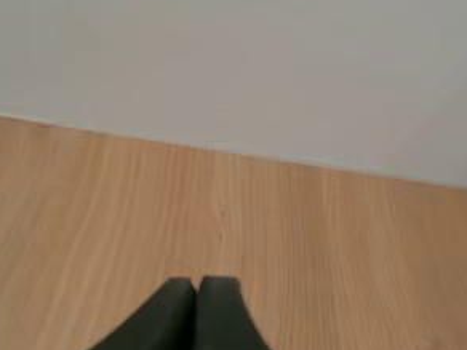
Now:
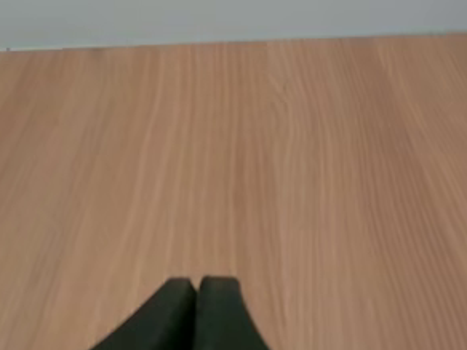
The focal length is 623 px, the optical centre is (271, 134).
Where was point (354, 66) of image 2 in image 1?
[295, 199]
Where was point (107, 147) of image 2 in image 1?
[29, 254]
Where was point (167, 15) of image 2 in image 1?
[121, 104]
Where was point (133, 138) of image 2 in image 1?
[58, 247]
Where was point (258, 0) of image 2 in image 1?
[215, 110]
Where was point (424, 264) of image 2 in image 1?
out of view
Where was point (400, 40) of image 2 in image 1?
[346, 177]
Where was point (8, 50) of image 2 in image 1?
out of view
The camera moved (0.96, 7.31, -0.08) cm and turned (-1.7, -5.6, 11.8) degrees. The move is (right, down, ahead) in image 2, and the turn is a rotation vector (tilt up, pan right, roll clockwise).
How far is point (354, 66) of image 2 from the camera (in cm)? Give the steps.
Same point in image 1: (295, 199)
Lens distortion: small
With the camera's turn undone = (295, 199) rotated by (1.7, 5.6, -11.8) degrees = (367, 168)
Disparity in y = 168 - 66 = 102 px
Pixels from centre = 168 - 134 = 34 px
Depth = (focal length * move down - pixels from centre * move ahead) / disparity = (623 * 7.31 - 34 * (-0.08)) / 102 = (4554.13 - (-2.72)) / 102 = 4556.85 / 102 = 44.7 cm
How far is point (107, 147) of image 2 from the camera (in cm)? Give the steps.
Same point in image 1: (29, 254)
Lens distortion: small
With the camera's turn undone = (29, 254) rotated by (1.7, 5.6, -11.8) degrees = (124, 271)
Disparity in y = 271 - 147 = 124 px
Pixels from centre = 271 - 134 = 137 px
Depth = (focal length * move down - pixels from centre * move ahead) / disparity = (623 * 7.31 - 137 * (-0.08)) / 124 = (4554.13 - (-10.96)) / 124 = 4565.09 / 124 = 36.8 cm
